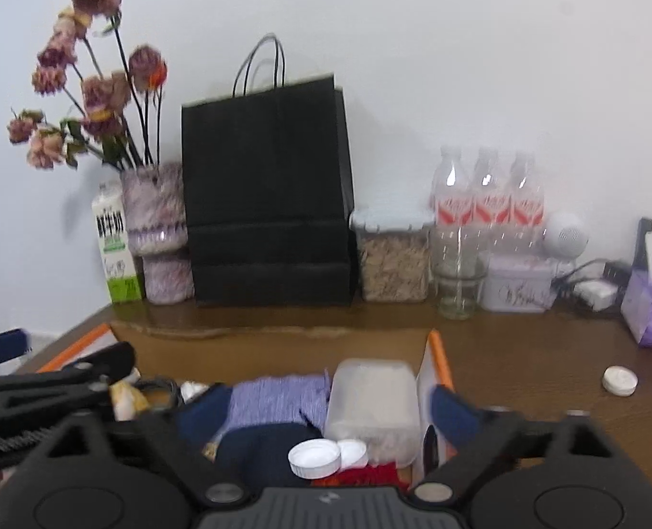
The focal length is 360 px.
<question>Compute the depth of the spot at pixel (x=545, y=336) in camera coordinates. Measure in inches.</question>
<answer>14.6 in</answer>
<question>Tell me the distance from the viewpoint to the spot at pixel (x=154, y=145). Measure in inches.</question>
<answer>20.9 in</answer>
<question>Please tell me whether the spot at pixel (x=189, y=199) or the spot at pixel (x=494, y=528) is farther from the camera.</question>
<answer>the spot at pixel (x=189, y=199)</answer>
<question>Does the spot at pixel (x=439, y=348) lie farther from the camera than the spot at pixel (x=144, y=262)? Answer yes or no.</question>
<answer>no</answer>
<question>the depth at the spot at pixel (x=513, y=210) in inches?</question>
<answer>19.5 in</answer>
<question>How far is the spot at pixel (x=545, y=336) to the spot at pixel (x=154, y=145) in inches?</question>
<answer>25.5 in</answer>
